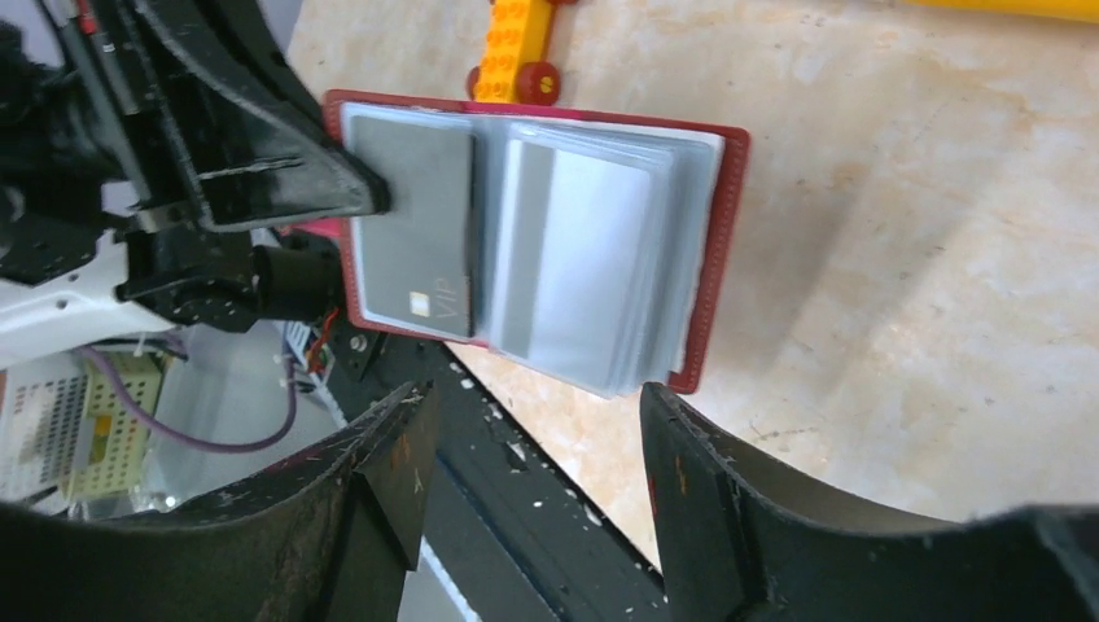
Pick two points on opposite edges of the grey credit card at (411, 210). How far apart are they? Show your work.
True span ≈ 8.7 cm
Edge pixels: (410, 124), (413, 328)
Apparent span = √((413 − 410)² + (328 − 124)²) = 204 px
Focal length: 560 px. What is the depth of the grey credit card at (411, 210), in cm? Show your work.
Distance = focal length × true span / apparent span = 560 × 8.7 / 204 = 23.9 cm
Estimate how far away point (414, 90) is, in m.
0.449
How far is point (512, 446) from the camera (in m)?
0.355
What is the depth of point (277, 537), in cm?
6.0
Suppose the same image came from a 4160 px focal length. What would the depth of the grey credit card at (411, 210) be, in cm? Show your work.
Distance = focal length × true span / apparent span = 4160 × 8.7 / 204 = 177.4 cm
